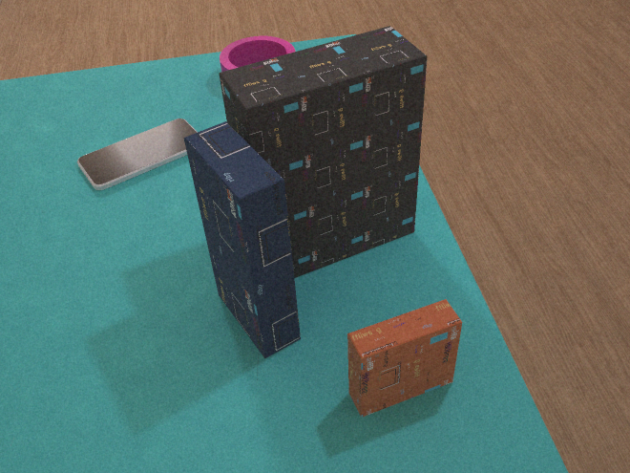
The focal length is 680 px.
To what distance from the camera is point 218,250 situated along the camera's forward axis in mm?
572

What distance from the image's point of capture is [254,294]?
530mm

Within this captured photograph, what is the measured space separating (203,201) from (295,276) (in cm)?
14.7

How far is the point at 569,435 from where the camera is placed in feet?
3.88

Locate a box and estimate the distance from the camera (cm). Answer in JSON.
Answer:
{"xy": [246, 235], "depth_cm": 48.6}

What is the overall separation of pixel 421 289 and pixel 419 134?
14.5 cm

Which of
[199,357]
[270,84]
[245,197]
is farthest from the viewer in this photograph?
[199,357]

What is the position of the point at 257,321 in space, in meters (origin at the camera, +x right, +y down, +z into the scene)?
(-0.047, 0.070, 0.558)

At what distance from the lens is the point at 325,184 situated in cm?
59.4

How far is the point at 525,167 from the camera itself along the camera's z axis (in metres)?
1.71

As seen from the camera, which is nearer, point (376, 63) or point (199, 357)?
point (376, 63)

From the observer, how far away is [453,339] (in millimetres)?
520

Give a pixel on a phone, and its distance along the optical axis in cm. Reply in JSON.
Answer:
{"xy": [136, 154], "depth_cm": 79.8}

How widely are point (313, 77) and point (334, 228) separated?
0.515 feet

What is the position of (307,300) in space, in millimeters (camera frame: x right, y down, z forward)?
(-7, 60, 635)

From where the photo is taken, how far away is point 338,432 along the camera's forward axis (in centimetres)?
53.7

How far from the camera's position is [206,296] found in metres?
0.65

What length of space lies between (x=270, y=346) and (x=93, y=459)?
16.4 cm
